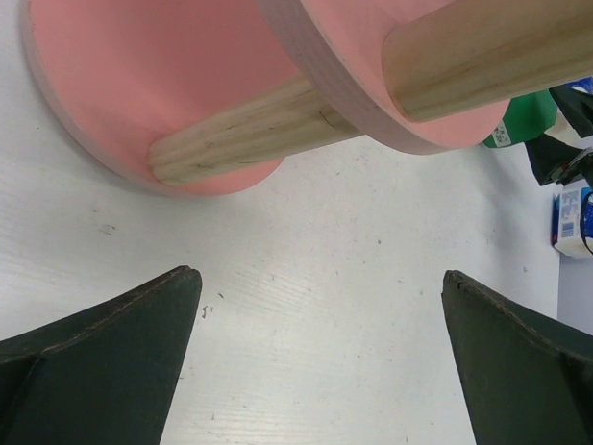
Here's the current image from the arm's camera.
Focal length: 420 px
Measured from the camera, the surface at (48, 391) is 8 cm away.
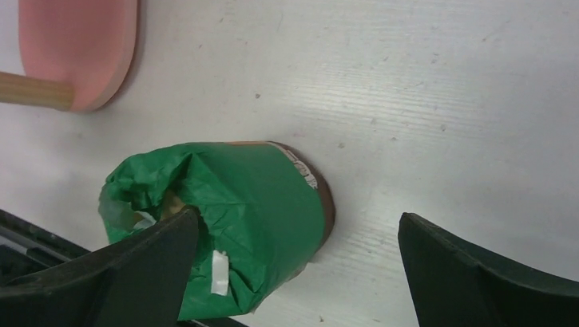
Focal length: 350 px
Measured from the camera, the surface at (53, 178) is 47 cm away.
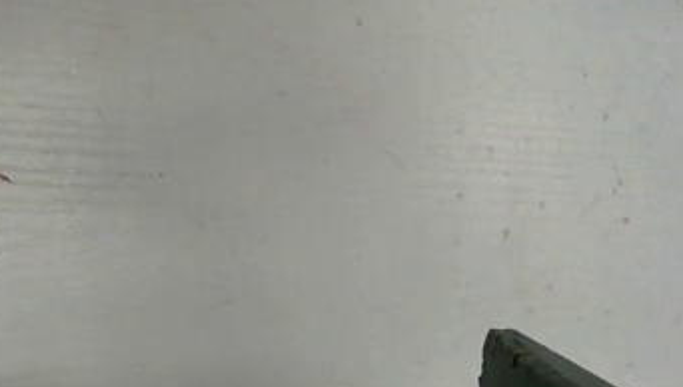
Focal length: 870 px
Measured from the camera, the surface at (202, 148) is 25 cm away.
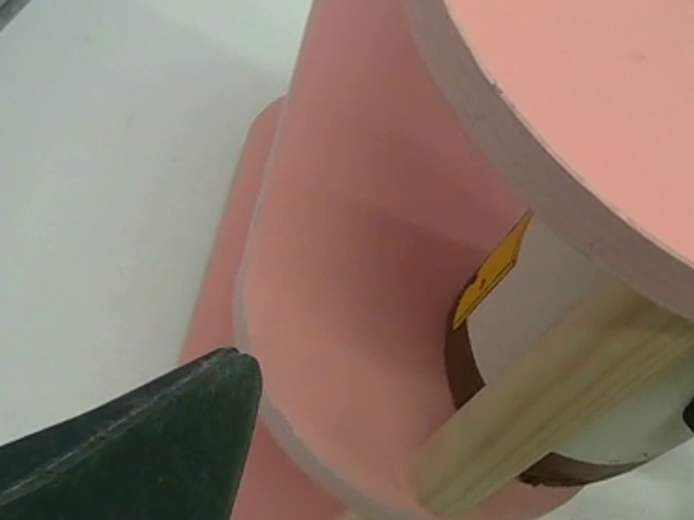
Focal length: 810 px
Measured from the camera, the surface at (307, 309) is 33 cm away.
